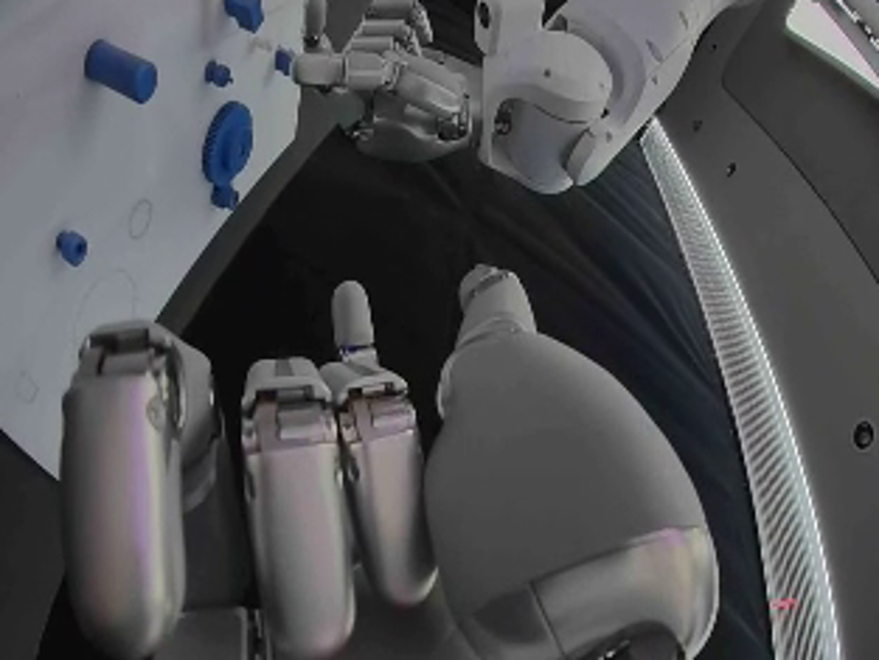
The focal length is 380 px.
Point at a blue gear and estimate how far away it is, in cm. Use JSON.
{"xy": [228, 139], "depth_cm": 25.4}
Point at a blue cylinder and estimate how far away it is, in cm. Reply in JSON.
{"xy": [144, 82], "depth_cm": 11.3}
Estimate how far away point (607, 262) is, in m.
1.37
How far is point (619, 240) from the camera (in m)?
1.54
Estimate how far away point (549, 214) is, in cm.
133.3
